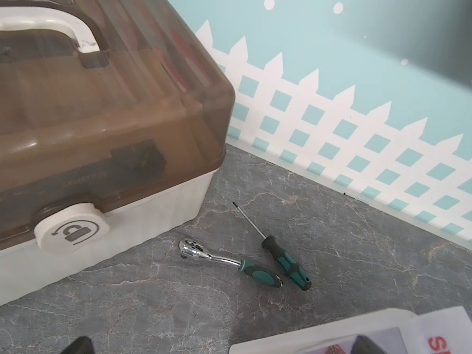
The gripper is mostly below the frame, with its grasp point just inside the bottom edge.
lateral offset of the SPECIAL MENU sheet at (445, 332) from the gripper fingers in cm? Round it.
right: 13
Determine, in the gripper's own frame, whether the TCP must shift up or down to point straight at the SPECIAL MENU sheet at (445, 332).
down
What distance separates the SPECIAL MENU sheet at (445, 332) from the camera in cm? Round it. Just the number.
15
